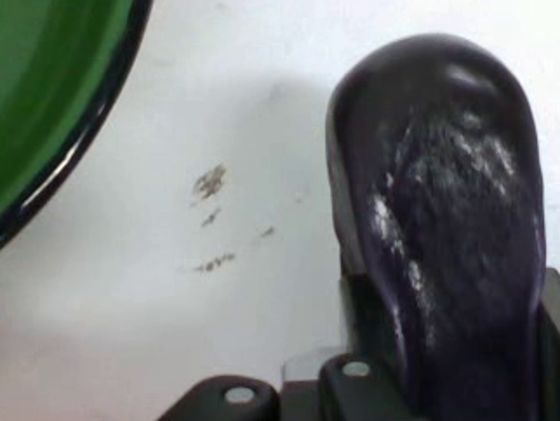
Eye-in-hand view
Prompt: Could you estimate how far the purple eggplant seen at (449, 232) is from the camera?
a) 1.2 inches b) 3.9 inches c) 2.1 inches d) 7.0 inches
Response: d

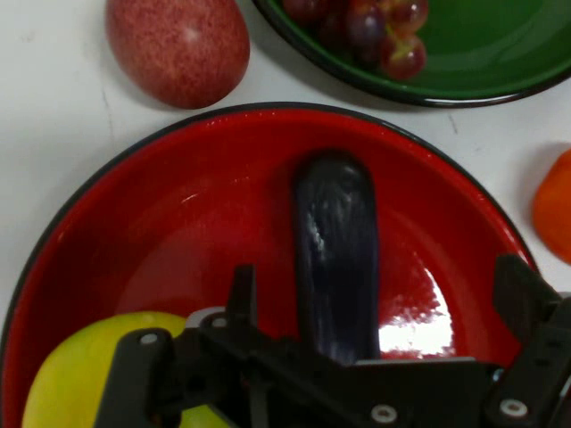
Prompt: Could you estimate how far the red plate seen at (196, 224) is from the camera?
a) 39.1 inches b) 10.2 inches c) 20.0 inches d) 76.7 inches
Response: b

